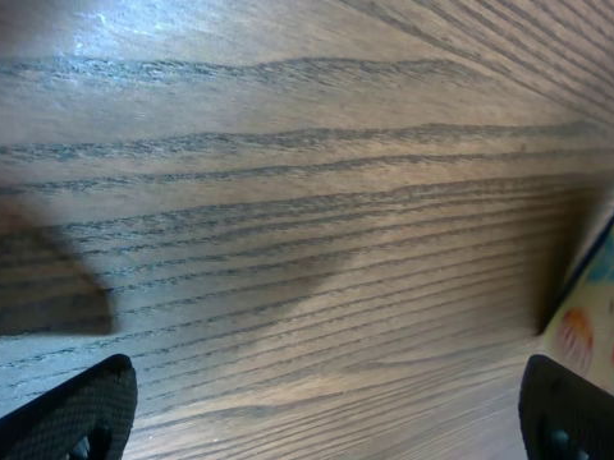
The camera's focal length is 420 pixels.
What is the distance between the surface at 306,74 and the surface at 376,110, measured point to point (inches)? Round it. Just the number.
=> 1
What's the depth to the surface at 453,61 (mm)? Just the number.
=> 123
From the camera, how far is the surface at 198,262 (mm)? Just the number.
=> 109
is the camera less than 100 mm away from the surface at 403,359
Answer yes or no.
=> No
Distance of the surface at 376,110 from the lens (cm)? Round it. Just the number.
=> 12
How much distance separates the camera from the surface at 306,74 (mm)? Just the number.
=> 100
